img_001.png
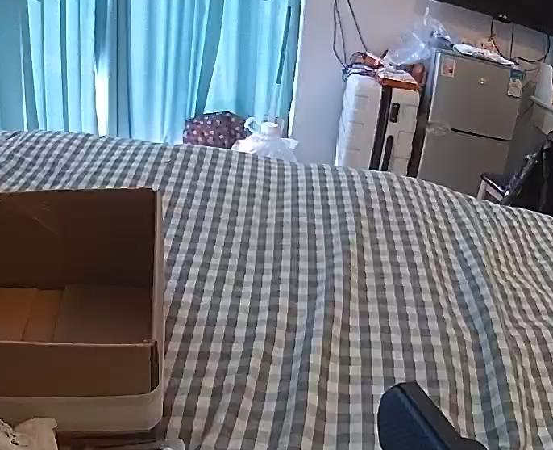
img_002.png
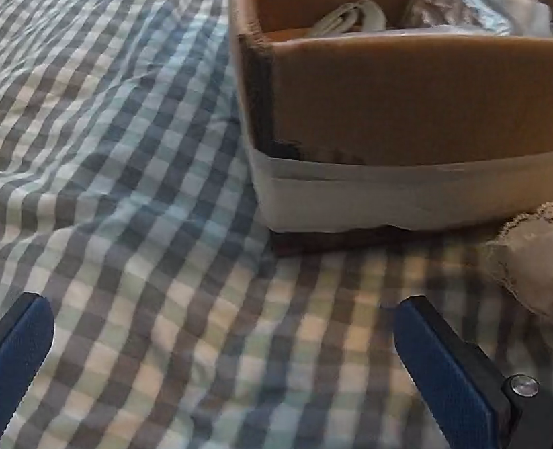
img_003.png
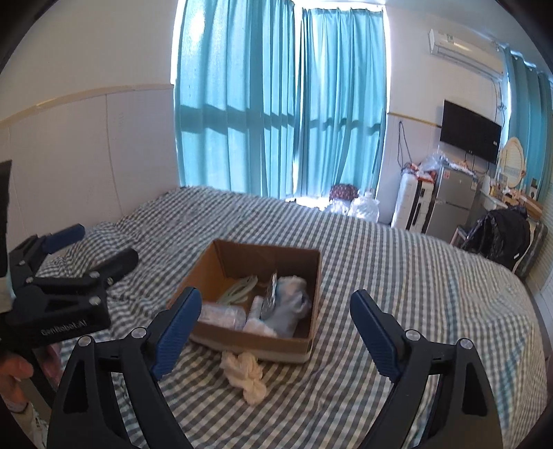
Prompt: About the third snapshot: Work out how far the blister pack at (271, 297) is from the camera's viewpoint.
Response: Approx. 37.5 centimeters

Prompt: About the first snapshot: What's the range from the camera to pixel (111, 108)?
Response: Approx. 221.9 centimeters

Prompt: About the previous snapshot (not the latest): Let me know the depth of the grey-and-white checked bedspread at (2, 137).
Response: Approx. 19.5 centimeters

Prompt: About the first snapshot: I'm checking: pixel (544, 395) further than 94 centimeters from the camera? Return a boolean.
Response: False

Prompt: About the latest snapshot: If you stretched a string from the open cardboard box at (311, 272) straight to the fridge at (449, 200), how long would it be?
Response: Approx. 177.2 centimeters

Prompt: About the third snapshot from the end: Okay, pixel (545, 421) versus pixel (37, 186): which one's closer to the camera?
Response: Pixel (545, 421)

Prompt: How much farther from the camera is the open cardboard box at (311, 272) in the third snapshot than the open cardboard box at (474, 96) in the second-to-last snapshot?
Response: 30.9 centimeters

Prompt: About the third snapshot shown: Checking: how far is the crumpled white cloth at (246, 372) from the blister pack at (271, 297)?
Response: Approx. 15.1 centimeters

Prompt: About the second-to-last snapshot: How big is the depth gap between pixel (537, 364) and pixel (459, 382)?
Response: Approx. 5.9 centimeters

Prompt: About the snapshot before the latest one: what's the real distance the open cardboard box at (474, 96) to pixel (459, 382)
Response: Approx. 7.6 centimeters

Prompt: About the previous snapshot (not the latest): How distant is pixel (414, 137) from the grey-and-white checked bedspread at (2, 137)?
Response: Approx. 21.2 centimeters

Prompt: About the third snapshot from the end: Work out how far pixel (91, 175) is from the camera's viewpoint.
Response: Approx. 64.0 centimeters

